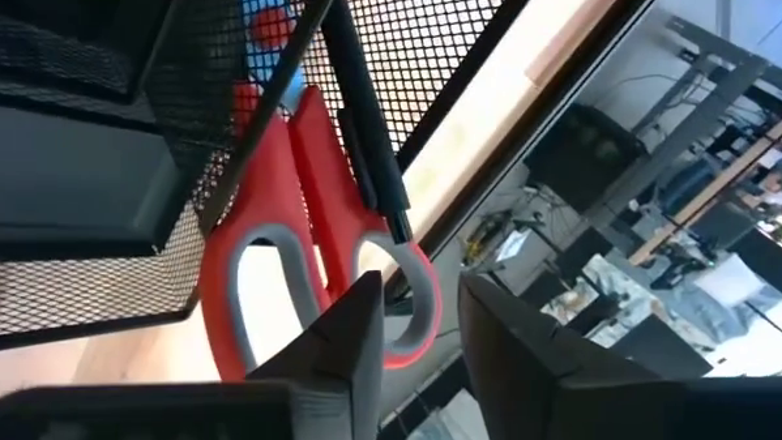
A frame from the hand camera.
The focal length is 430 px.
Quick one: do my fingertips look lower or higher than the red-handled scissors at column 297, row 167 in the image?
Lower.
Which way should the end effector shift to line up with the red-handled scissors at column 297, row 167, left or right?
Left.
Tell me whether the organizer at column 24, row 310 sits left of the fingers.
Yes.
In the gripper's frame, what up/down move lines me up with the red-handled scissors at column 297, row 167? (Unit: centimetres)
2.6 cm up.
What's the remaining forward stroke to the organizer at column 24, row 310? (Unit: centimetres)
8.2 cm.
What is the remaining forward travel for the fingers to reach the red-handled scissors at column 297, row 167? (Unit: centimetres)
2.3 cm.
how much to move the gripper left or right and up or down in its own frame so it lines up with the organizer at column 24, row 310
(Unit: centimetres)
19.1 cm left / 6.0 cm down.
